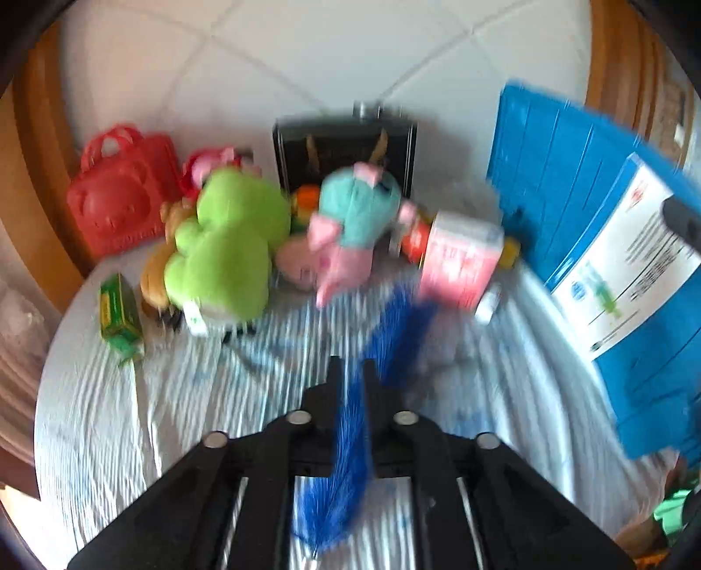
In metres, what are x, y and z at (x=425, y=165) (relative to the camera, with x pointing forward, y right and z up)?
(0.612, 0.196, 0.337)

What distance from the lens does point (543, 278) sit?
0.328 meters

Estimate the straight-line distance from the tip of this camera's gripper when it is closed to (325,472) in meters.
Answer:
0.066

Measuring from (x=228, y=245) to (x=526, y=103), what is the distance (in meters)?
0.438

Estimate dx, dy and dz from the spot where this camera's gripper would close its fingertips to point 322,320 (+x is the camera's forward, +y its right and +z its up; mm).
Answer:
(210, -33, 5)

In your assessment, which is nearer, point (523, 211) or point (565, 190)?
point (565, 190)

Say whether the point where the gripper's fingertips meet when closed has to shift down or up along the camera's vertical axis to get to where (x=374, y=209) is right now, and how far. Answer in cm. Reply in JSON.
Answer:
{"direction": "up", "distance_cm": 13.8}

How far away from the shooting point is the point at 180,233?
0.923 ft

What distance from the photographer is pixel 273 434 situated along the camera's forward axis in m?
0.069

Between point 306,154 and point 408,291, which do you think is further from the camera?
point 306,154

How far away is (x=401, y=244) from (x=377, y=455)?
33.6cm

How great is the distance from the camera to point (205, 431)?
0.786 ft

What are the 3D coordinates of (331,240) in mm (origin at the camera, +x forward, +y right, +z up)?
(307, -20, 64)

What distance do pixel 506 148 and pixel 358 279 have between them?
1.048 feet

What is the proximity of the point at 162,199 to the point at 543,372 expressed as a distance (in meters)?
0.699

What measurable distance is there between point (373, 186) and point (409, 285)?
0.489ft

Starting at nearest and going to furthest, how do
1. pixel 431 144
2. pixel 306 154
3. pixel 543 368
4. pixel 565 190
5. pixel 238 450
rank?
pixel 238 450 → pixel 565 190 → pixel 543 368 → pixel 306 154 → pixel 431 144

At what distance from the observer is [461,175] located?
25.26 inches

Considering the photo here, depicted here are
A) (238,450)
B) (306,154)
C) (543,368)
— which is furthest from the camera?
(306,154)

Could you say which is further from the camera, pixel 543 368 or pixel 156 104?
pixel 156 104

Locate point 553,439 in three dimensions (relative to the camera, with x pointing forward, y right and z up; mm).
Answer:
(210, 236, -165)

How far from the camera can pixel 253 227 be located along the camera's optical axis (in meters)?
0.297

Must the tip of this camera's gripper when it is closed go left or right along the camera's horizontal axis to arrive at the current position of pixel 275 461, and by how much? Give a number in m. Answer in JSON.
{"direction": "left", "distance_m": 0.019}

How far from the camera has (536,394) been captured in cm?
25.2

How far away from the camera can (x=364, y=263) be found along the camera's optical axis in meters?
0.338

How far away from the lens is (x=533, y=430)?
0.223 metres

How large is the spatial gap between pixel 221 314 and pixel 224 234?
8.4 centimetres
